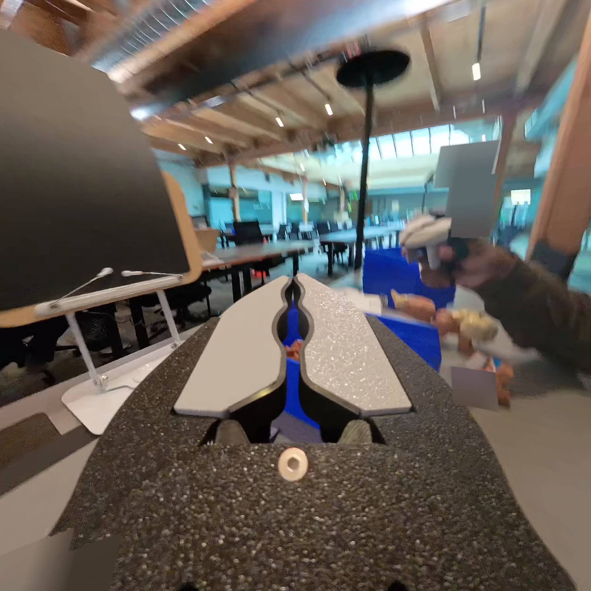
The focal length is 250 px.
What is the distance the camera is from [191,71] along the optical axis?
2.74 m

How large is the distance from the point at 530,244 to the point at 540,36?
11.718ft

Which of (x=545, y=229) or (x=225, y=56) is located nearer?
(x=545, y=229)

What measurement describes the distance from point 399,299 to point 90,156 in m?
0.64

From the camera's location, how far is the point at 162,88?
10.016 ft

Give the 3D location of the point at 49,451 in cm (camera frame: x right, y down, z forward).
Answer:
(-30.6, 19.4, 30.9)

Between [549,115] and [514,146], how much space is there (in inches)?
31.03

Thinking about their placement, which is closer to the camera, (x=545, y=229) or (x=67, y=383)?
(x=67, y=383)

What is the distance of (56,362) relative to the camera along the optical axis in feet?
6.61

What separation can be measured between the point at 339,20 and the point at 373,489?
114.72 inches

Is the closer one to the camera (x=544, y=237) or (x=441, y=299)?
(x=441, y=299)

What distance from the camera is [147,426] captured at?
60 mm

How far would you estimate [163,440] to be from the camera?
0.06 meters

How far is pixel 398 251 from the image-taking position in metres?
1.06

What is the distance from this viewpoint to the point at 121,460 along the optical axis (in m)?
0.05

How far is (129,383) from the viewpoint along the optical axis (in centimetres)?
42.1

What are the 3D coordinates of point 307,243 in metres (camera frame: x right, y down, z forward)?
(0.165, -0.727, 3.453)
